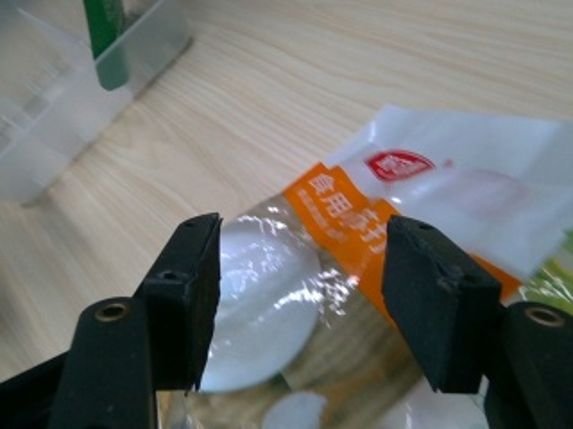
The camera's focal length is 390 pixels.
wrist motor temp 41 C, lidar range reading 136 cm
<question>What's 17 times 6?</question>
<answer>102</answer>
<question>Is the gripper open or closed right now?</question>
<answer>Open.</answer>
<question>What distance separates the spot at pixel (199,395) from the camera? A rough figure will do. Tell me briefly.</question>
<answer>It's roughly 152 mm from the lens.</answer>
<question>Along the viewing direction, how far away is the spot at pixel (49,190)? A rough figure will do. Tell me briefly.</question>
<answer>About 313 mm from the camera.</answer>
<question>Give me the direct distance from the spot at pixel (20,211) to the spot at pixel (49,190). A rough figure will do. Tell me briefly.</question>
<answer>I'd say 30 mm.</answer>
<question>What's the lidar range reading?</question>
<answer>136 cm</answer>
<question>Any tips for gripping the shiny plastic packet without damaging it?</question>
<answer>Grip gently, avoid tearing the film.</answer>
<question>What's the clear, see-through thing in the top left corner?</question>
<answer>It's a clear plastic bin or tray, only partly in view.</answer>
